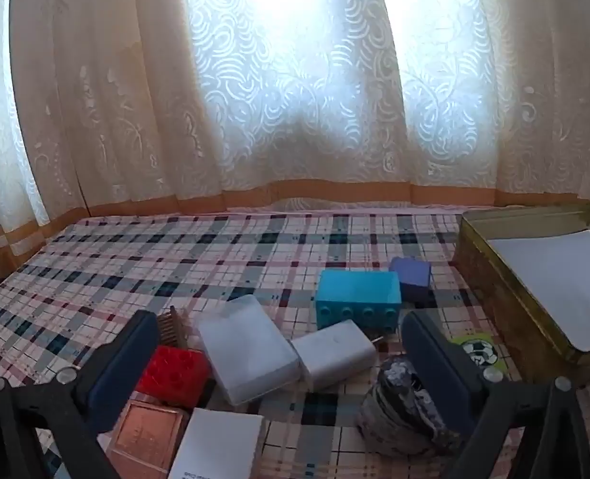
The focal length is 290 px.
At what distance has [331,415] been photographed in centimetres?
15.4

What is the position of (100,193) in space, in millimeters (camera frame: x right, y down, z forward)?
(-362, -84, 454)

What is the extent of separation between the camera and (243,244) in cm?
34.7

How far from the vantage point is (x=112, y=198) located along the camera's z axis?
457mm

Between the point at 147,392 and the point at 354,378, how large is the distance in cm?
13.4

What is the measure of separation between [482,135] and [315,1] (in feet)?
0.918

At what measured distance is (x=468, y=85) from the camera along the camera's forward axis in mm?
286

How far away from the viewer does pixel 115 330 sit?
225 millimetres

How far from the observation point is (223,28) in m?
0.293

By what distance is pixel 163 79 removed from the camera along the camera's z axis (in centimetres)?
32.7

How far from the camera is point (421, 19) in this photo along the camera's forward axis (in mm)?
259

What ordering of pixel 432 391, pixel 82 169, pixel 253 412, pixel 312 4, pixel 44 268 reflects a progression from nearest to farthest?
1. pixel 432 391
2. pixel 253 412
3. pixel 312 4
4. pixel 44 268
5. pixel 82 169

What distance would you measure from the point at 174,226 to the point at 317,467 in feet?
1.230

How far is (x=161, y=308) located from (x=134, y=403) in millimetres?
118

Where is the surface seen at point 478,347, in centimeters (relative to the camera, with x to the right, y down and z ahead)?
(11.4, 6.7, 14.6)

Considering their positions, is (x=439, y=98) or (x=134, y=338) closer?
(x=134, y=338)

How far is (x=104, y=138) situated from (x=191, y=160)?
0.571 feet

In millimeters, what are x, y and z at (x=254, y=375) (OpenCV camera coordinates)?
(-23, 82, 161)

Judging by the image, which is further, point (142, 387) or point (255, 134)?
point (255, 134)

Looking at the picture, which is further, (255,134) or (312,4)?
(255,134)

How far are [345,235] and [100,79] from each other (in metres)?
0.448

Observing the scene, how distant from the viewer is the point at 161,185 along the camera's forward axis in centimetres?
43.4

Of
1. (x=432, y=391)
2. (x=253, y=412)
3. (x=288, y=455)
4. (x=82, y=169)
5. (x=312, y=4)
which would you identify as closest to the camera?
(x=432, y=391)
